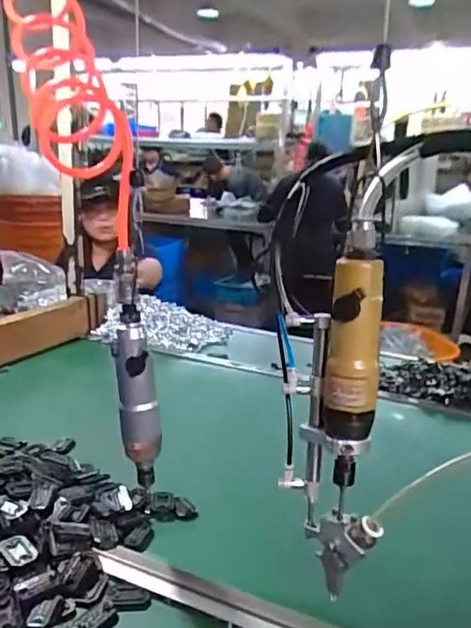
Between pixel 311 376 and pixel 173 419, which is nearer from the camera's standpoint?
pixel 311 376

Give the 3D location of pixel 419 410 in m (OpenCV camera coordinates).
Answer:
(0.329, 0.174, 0.997)

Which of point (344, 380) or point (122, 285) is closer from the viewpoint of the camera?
point (344, 380)

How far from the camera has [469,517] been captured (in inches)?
33.88

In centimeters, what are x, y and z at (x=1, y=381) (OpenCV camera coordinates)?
(-45.7, 13.3, 109.2)

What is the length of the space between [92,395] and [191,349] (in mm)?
260

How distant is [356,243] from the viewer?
0.426 metres

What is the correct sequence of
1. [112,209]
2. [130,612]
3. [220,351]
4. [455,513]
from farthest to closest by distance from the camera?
[112,209]
[220,351]
[455,513]
[130,612]

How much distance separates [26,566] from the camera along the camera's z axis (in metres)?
0.540

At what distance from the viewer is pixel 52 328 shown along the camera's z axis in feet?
4.150

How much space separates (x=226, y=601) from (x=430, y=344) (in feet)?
7.899

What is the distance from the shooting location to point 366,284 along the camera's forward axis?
0.420m

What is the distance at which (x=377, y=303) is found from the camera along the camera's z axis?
1.379 ft

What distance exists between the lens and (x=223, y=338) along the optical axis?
137.2cm

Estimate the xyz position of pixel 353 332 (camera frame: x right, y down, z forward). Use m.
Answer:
(0.087, 0.015, 0.419)

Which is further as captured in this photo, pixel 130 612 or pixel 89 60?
pixel 89 60

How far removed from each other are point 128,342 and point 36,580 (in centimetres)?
24.9

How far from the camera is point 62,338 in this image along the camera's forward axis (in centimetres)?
128.3

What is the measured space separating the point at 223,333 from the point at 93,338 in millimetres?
313

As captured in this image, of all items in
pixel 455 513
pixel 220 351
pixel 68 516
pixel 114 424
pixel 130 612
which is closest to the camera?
pixel 130 612

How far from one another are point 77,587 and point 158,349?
2.528 ft

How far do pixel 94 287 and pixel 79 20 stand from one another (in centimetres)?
98.9

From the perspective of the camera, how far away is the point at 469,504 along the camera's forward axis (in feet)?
2.823
